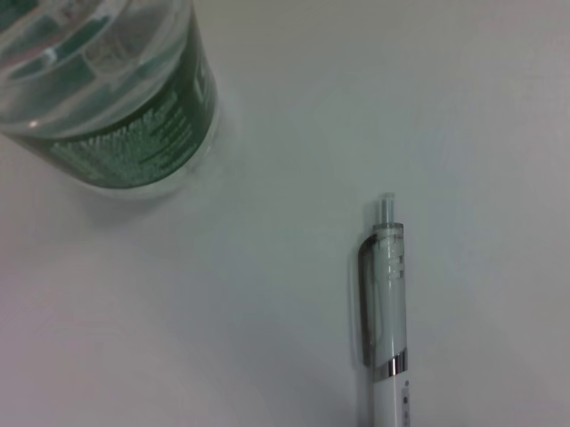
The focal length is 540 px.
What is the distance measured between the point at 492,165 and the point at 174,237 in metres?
0.122

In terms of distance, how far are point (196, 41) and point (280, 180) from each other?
0.244 ft

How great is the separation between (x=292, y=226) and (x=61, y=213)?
0.085 m

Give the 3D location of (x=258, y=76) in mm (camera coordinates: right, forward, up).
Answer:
(-8, 209, 53)

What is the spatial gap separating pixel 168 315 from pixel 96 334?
2.6 centimetres

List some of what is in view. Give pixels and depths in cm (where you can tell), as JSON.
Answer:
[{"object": "bottle", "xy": [115, 99], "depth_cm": 11.7}, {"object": "clear pen", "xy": [386, 329]}]

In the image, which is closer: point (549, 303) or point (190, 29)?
point (190, 29)

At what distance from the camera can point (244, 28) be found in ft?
0.695

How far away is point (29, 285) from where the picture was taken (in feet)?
0.645

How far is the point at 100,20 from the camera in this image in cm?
10.1

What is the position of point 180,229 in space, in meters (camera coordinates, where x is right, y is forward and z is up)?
(-0.036, 0.200, -0.005)

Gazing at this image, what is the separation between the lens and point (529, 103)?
0.208m

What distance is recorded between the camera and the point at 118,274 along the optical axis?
0.647 ft

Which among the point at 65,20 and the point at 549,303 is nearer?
the point at 65,20

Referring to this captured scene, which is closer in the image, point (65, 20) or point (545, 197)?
point (65, 20)

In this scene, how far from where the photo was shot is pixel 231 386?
0.192 metres

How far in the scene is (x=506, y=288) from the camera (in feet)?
0.648

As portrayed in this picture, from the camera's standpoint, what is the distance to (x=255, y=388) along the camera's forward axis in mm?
192
